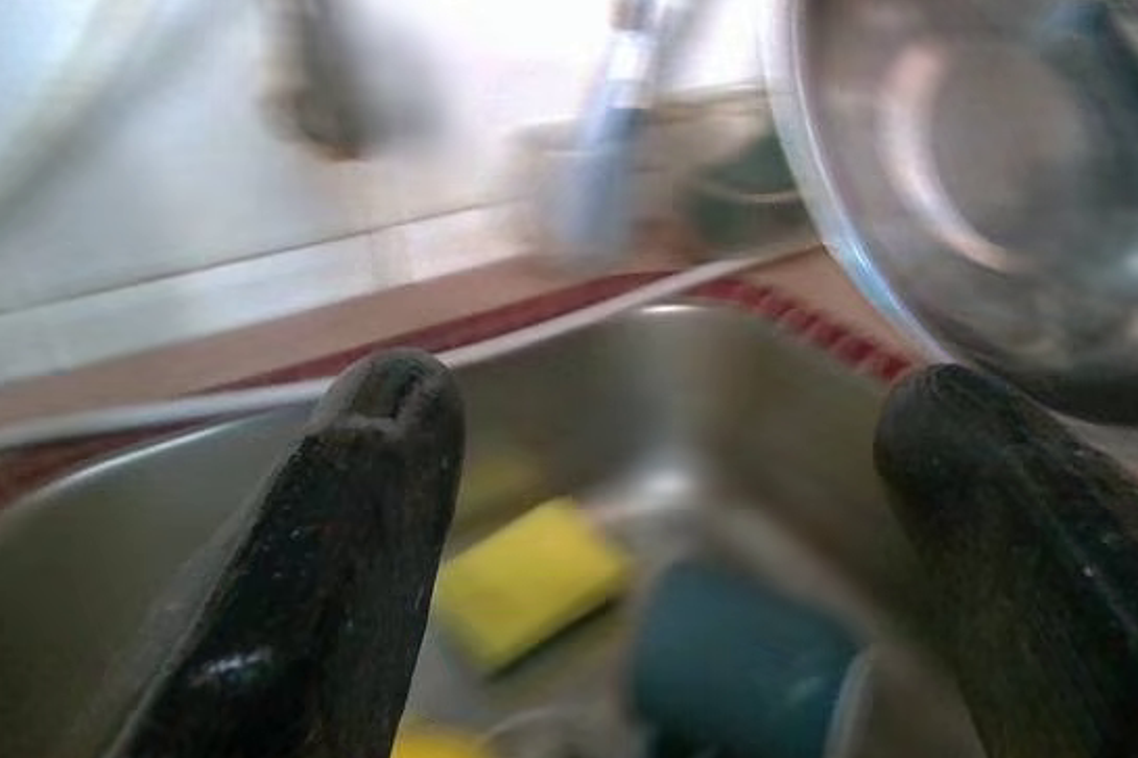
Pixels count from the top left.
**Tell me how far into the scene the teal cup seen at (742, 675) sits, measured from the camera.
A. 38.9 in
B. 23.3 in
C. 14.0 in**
C.

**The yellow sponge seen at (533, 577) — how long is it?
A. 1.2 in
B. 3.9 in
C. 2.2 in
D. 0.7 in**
B.

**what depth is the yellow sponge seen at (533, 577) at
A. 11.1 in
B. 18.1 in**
B.

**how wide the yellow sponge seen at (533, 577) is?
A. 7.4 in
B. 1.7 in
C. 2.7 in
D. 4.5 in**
C.

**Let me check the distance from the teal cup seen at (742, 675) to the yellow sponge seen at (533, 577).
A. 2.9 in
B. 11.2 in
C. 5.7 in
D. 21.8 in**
C.

